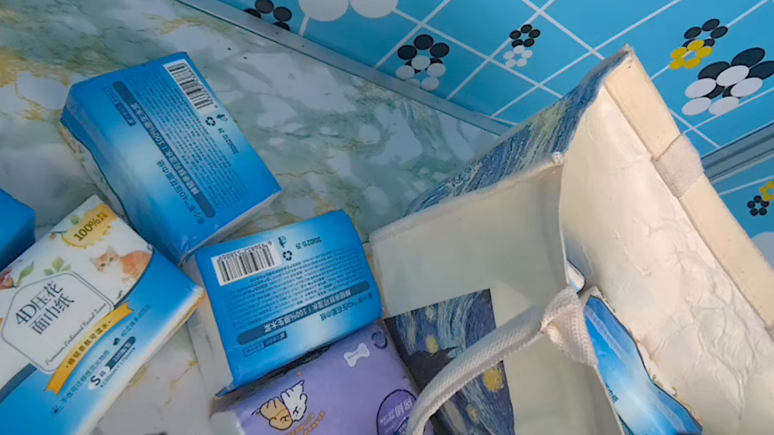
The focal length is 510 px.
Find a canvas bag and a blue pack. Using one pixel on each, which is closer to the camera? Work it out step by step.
Canvas bag: pixel (587, 188), depth ≈ 42.5 cm
Blue pack: pixel (169, 159), depth ≈ 36.5 cm
Compare the depths: 36.5 < 42.5
Closer to the camera: blue pack
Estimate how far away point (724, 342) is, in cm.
42.5
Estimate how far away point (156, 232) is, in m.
0.360
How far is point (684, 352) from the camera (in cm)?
43.5
